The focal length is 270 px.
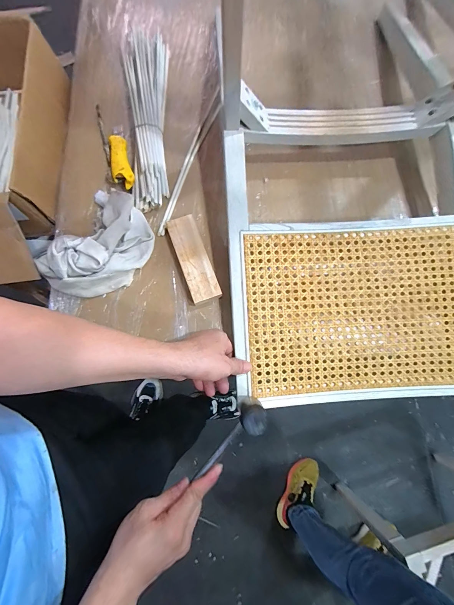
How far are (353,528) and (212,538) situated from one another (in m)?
0.53

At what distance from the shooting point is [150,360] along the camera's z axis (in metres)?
0.33

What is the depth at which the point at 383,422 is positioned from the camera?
3.826 ft

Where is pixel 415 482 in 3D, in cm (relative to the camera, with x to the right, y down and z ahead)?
(72.7, 69.7, 105.7)

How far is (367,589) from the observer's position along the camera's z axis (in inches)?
24.21

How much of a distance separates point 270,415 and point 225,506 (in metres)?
0.39

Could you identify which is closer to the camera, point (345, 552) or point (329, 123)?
point (329, 123)

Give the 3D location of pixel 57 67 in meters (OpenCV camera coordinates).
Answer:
(-0.350, -0.484, 0.563)

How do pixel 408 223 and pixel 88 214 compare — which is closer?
pixel 408 223

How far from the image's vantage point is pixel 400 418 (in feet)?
3.81

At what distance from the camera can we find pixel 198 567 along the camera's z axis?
1.03 metres

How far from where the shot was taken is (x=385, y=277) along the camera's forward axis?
0.47 metres

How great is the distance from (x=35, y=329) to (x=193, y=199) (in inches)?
14.90

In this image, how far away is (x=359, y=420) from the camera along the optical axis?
3.882ft

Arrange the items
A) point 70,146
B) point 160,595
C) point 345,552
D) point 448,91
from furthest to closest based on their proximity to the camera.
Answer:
point 160,595 > point 345,552 > point 70,146 > point 448,91

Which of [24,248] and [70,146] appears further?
[70,146]

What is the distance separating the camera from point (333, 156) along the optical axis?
0.57 m

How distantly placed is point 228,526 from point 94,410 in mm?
784

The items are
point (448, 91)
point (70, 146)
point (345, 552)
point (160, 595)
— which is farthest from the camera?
point (160, 595)

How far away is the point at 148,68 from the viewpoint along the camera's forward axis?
60.1 centimetres

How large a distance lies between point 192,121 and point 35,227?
39.5cm

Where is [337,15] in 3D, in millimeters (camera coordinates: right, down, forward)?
(289, -753, 716)

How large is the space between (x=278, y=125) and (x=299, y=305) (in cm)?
32.2
